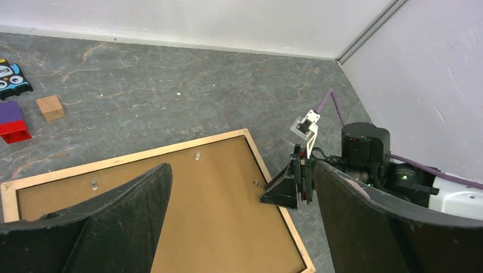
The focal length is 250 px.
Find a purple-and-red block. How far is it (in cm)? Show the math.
Location: (14, 131)
Endpoints: (7, 102), (17, 141)
Span in the image = √((17 − 7)² + (141 − 102)²) = 40 px
Physical span ≈ 6.4 cm
Depth = focal length × physical span / span in the image = 250 × 6.4 / 40 = 40.0 cm
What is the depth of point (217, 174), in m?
0.51
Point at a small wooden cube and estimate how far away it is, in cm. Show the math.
Location: (50, 107)
Endpoints: (46, 97), (56, 119)
Span in the image = √((56 − 46)² + (119 − 97)²) = 24 px
Physical span ≈ 4.0 cm
Depth = focal length × physical span / span in the image = 250 × 4.0 / 24 = 41.7 cm
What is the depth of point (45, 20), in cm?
50.5
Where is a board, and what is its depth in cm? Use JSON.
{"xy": [228, 233], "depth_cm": 46.1}
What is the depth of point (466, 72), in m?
0.64
